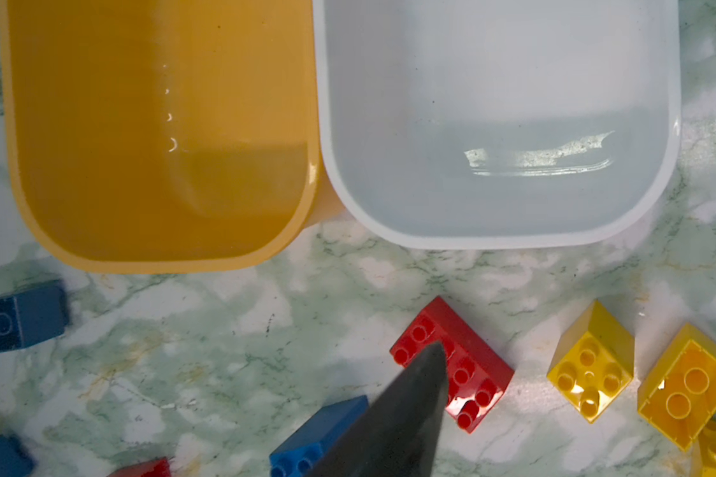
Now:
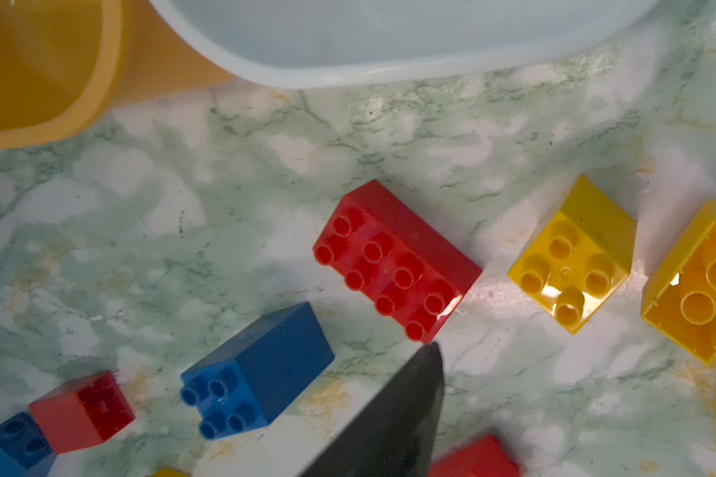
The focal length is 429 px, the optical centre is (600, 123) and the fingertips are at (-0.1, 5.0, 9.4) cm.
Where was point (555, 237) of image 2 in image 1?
[584, 349]
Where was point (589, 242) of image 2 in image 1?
[606, 353]
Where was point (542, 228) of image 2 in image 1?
[571, 341]
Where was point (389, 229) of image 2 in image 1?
[451, 336]
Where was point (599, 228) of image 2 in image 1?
[612, 343]
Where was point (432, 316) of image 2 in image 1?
[478, 408]
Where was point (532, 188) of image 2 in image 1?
[558, 308]
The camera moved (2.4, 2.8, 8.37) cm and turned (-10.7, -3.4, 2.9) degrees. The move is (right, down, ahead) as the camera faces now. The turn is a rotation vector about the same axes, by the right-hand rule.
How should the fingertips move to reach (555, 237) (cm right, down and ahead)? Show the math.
Match in image 1: (584, 349)
Lens distortion: small
Corrected for the turn = (584, 349) rotated by (10.7, 3.4, -2.9) degrees = (618, 255)
Parallax in x = 618 − 555 = 63 px
Pixels from centre = 618 − 600 = 18 px
Depth = (focal length × move right − pixels from centre × move ahead) / parallax = (429 × 2.4 − 18 × 8.37) / 63 = (1029.6 − 150.66) / 63 = 878.94 / 63 = 14.0 cm
Right of the camera ≈ -1.5 cm
Down from the camera ≈ 3.5 cm
Offset = (right, down, depth) − fingertips = (-1.5, 3.5, 14.0) − (-0.1, 5.0, 9.4) = (-1.4, -1.5, 4.6) cm
Between the fingers? no
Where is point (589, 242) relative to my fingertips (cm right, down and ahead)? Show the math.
Match in image 1: (606, 353)
Lens distortion: small
Corrected for the turn = (606, 353) rotated by (10.7, 3.4, -2.9) degrees = (639, 258)
Parallax in x = 639 − 589 = 50 px
Pixels from centre = 639 − 600 = 39 px
Depth = (focal length × move right − pixels from centre × move ahead) / parallax = (429 × 2.4 − 39 × 8.37) / 50 = (1029.6 − 326.43) / 50 = 703.17 / 50 = 14.1 cm
Right of the camera ≈ -0.4 cm
Down from the camera ≈ 3.7 cm
Offset = (right, down, depth) − fingertips = (-0.4, 3.7, 14.1) − (-0.1, 5.0, 9.4) = (-0.3, -1.3, 4.7) cm
Between the fingers? no
